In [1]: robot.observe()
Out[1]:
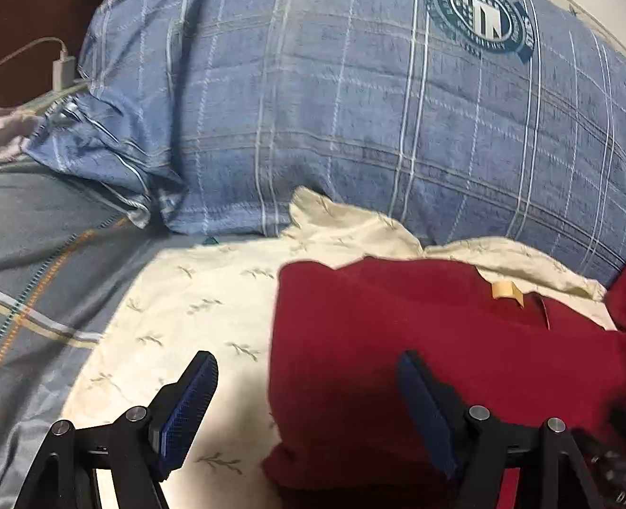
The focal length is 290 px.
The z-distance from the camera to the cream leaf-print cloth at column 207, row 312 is 8.1 in.
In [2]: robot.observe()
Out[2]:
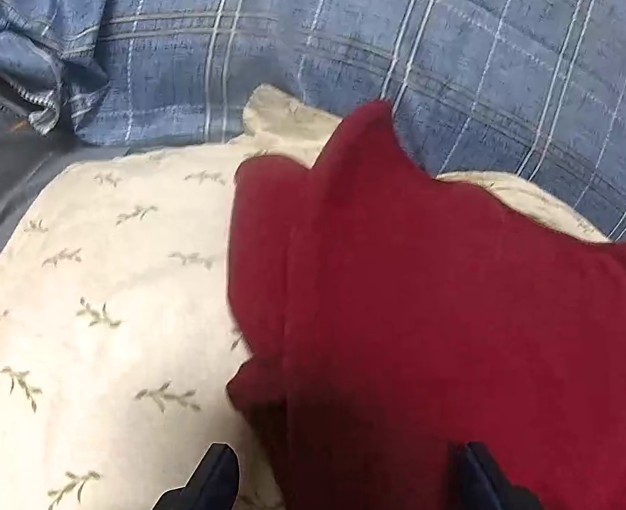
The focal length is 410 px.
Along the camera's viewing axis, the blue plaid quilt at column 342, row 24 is 11.9 in out.
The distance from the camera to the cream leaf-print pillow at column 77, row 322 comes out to 6.4 in.
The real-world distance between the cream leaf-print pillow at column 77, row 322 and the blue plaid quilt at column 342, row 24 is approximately 11.4 in.
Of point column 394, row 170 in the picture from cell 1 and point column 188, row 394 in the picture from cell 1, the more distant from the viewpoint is point column 394, row 170 in the picture from cell 1.
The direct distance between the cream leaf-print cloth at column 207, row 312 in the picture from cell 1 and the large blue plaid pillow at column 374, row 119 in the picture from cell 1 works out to 9.6 in.
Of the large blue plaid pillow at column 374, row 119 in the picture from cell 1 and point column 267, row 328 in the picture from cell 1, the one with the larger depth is the large blue plaid pillow at column 374, row 119 in the picture from cell 1.
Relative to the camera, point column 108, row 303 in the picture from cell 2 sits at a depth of 6.8 in.
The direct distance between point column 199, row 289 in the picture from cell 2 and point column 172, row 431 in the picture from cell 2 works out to 2.9 in.
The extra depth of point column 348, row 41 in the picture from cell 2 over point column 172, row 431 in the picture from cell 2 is 6.7 in.
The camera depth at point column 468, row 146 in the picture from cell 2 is 13.8 in.
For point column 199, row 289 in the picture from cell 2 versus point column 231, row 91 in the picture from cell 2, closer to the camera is point column 199, row 289 in the picture from cell 2.
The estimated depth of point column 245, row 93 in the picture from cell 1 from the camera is 11.0 in.
